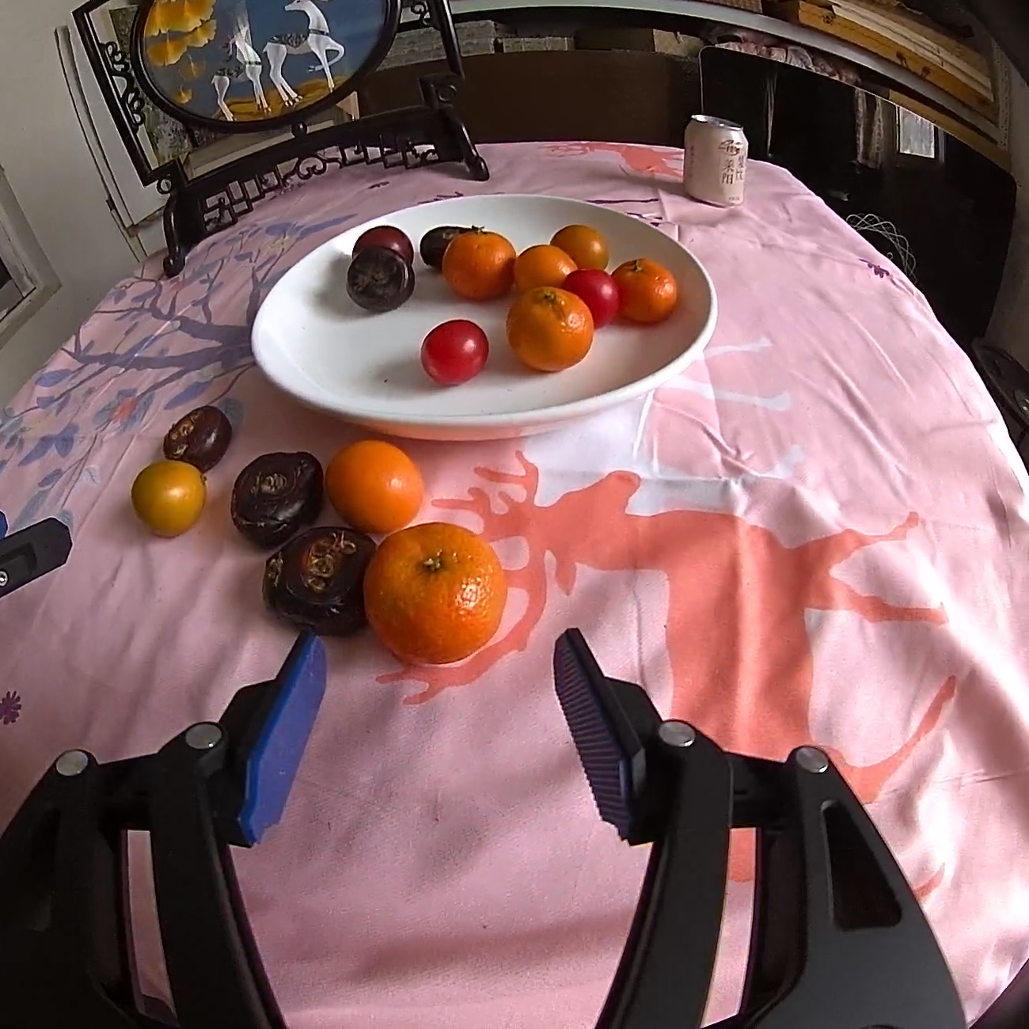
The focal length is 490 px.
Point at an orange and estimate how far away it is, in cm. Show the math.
Position in the image: (434, 587)
Edges: (363, 593), (506, 593)
Span in the image = 506 − 363 = 143 px
Physical span ≈ 4.4 cm
Distance from the camera = focal length × physical span / span in the image = 490 × 4.4 / 143 = 15.1 cm
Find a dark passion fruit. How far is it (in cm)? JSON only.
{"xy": [275, 498], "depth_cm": 19.0}
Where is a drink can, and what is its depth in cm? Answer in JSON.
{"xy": [715, 162], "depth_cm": 31.1}
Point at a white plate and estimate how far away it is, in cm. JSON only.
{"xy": [351, 362], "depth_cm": 25.1}
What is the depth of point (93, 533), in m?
0.225
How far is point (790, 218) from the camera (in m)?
0.315
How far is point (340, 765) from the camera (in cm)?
14.3
